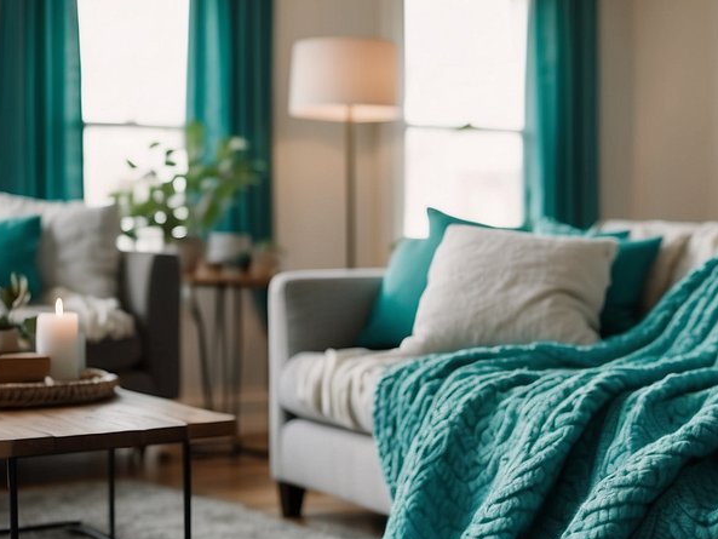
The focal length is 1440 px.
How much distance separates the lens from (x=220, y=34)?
561 centimetres

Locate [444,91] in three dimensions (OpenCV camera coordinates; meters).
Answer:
(0.37, -0.77, 6.23)

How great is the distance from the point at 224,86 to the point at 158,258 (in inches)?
50.5

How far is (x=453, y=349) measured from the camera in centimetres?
349

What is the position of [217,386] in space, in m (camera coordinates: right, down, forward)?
(-0.55, 0.46, 5.66)

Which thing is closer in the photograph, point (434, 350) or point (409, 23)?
point (434, 350)

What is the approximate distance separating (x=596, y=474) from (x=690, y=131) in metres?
3.96

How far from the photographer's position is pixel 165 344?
4501 millimetres

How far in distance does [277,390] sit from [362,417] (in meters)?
0.54

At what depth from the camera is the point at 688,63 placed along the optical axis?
623 cm

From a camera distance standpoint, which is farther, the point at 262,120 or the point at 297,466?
the point at 262,120

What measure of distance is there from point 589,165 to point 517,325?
2.98 m

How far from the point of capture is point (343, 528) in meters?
3.61

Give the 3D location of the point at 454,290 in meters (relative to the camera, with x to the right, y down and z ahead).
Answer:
(0.24, 0.05, 3.60)

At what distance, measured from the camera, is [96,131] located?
559 cm

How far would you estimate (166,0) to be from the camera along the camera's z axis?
5701 mm

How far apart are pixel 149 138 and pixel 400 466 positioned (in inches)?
114

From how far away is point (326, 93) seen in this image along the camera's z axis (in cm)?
513

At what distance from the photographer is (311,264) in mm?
5941

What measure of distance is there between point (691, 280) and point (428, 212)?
93 centimetres

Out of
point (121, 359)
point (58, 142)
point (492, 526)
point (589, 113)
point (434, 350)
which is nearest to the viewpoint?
point (492, 526)

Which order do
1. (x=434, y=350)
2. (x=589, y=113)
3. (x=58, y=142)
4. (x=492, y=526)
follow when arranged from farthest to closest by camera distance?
1. (x=589, y=113)
2. (x=58, y=142)
3. (x=434, y=350)
4. (x=492, y=526)

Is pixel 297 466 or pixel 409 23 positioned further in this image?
pixel 409 23
